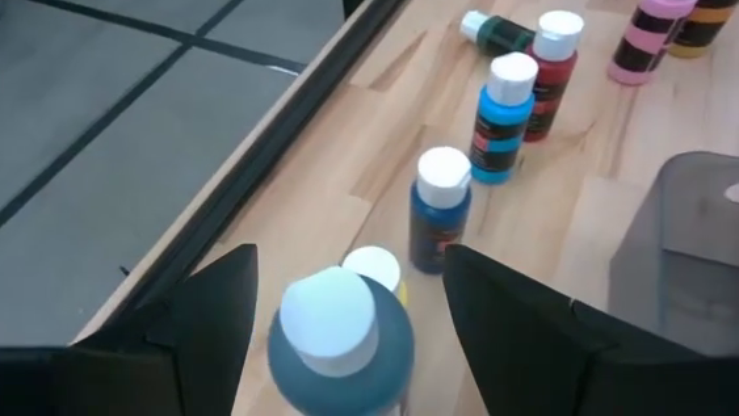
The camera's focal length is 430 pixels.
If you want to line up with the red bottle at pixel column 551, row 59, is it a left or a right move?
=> The red bottle at pixel column 551, row 59? right.
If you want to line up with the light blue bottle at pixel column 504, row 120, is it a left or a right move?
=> The light blue bottle at pixel column 504, row 120? right.
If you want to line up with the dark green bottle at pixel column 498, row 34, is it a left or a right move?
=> The dark green bottle at pixel column 498, row 34? right.
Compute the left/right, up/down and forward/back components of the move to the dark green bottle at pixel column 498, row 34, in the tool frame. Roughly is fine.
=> Shift 15 cm to the right, 5 cm up and 31 cm forward.
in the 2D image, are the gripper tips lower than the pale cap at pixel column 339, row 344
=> No.
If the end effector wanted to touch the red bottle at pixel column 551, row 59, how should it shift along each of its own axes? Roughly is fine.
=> In the gripper's own frame, the offset from the fingertips to the red bottle at pixel column 551, row 59 is 14 cm to the right, 4 cm up and 20 cm forward.
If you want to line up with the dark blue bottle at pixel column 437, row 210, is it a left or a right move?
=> The dark blue bottle at pixel column 437, row 210? right.
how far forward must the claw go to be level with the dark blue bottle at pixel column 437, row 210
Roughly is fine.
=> Close to 12 cm.
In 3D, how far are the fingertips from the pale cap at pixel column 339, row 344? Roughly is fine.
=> About 3 cm.
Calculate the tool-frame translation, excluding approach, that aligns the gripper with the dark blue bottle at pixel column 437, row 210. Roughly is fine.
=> The in-plane displacement from the gripper axis to the dark blue bottle at pixel column 437, row 210 amounts to 5 cm to the right and 4 cm down.
